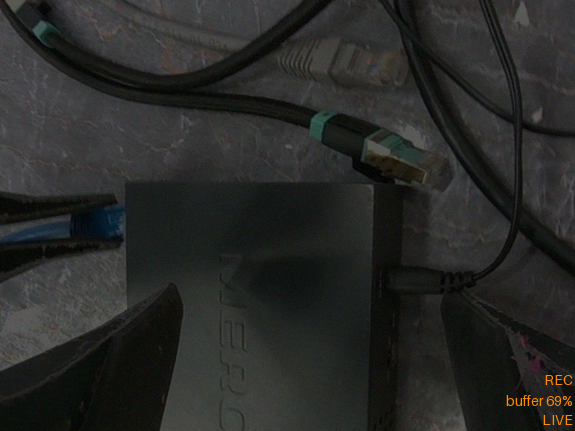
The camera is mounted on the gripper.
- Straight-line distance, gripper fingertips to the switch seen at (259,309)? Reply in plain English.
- Estimated at 1.9cm.
